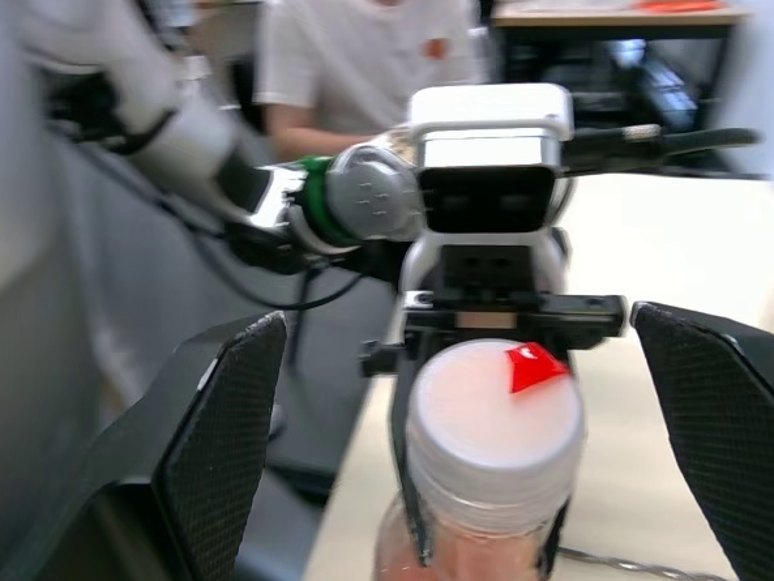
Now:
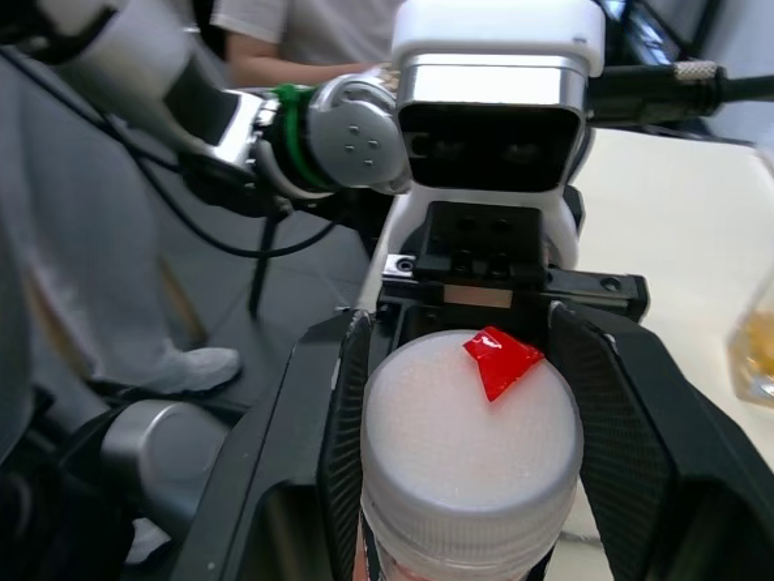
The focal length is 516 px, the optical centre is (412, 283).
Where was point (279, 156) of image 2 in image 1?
[308, 217]
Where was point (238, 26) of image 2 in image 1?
[276, 99]
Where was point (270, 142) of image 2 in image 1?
[301, 206]
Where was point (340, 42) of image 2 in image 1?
[365, 105]
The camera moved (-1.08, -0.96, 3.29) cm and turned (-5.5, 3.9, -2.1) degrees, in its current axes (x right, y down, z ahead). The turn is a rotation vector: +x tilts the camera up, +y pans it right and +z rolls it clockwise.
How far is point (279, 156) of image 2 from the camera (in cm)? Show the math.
In image 1: (308, 217)
Lens distortion: small
Corrected for the turn = (308, 217) rotated by (5.5, -3.9, 2.1) degrees = (272, 160)
Disparity in x = 272 − 279 = -7 px, too small to triangulate
Estimated depth ≈ 28.6 cm
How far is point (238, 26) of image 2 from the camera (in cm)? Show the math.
In image 1: (276, 99)
Lens distortion: small
Corrected for the turn = (276, 99) rotated by (5.5, -3.9, 2.1) degrees = (239, 31)
Disparity in y = 31 − 26 = 5 px, too small to triangulate
Estimated depth ≈ 89.8 cm
